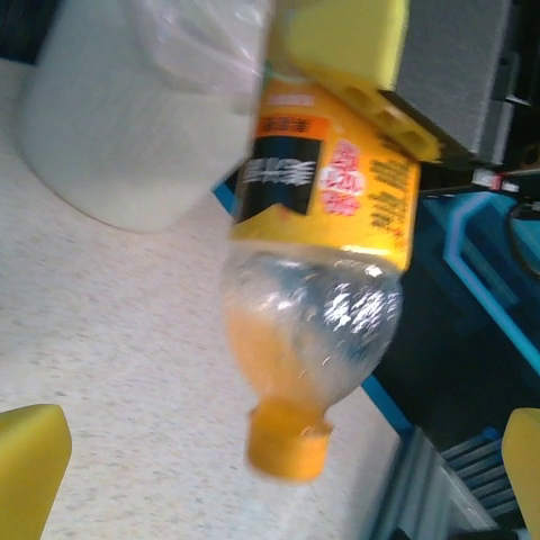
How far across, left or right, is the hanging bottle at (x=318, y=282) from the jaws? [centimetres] 1.1 cm right.
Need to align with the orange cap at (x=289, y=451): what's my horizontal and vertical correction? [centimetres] 0.2 cm right and 5.0 cm down.
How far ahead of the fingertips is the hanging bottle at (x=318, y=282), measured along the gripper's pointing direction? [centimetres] ~5.7 cm.
